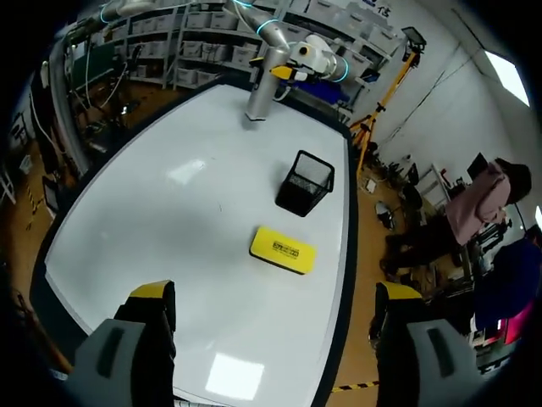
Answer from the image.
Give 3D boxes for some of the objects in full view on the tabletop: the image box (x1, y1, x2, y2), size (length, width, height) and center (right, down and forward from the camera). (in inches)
- black mesh pen holder: [275, 150, 335, 217], [3.3, 3.2, 3.9], [2.6, -1.3, 13.7] in

